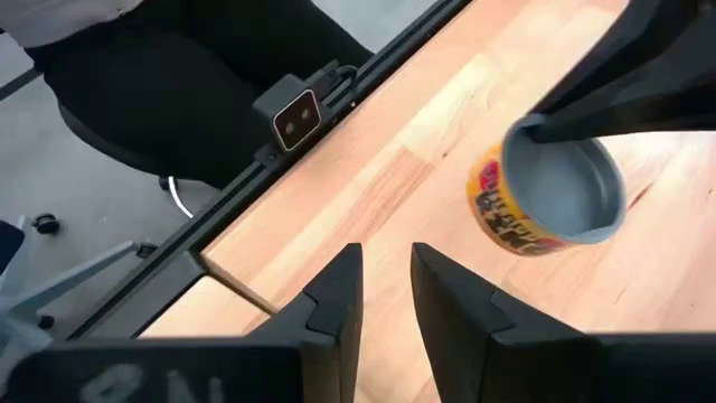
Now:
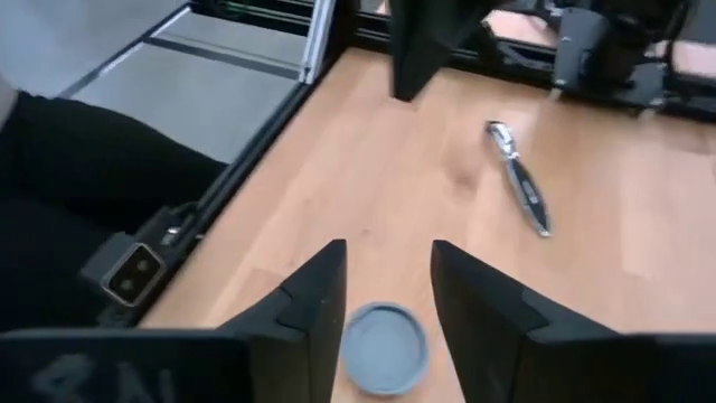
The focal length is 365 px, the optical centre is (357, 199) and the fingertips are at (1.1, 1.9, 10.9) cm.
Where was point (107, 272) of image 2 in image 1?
[278, 108]
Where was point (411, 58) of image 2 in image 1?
out of view
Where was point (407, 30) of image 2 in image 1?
out of view
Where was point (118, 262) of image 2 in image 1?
[287, 102]
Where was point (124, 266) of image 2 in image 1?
[291, 109]
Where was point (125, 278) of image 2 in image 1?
[291, 121]
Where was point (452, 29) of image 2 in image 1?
out of view
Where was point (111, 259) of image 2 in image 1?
[283, 97]
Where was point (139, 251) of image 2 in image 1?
[306, 97]
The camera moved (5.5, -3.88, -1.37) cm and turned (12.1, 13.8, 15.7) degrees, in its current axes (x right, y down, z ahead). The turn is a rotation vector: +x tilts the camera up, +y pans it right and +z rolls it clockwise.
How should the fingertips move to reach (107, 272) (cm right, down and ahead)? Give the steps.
Match in image 1: (278, 108)
Lens distortion: small
Without the rotation = (278, 108) rotated by (-12.1, -13.8, -15.7) degrees = (170, 220)
Shift in x = 170 - 107 = 63 px
Pixels from centre = 170 - 357 = -187 px
Depth = (focal length × move right - pixels from centre × move ahead) / shift = (365 × 5.5 - (-187) × (-1.37)) / 63 = (2007.5 - 256.19) / 63 = 1751.31 / 63 = 27.8 cm
Right of the camera ≈ -19.2 cm
Down from the camera ≈ 5.6 cm
Offset = (right, down, depth) - fingertips = (-19.2, 5.6, 27.8) - (1.1, 1.9, 10.9) = (-20.3, 3.7, 16.9) cm
Between the fingers? no
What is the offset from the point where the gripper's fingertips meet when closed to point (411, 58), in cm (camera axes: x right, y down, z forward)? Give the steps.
Match in image 1: out of view, so can't triangulate
Depth ≈ 19.6 cm
Right of the camera = (x - centre x) × depth / focal length = (411 - 357) × 19.6 / 365 = 2.9 cm
Down from the camera = (y - centre y) × depth / focal length = (58 - 199) × 19.6 / 365 = -7.6 cm
Offset = (right, down, depth) - fingertips = (2.9, -7.6, 19.6) - (1.1, 1.9, 10.9) = (1.8, -9.5, 8.7) cm
Between the fingers? no
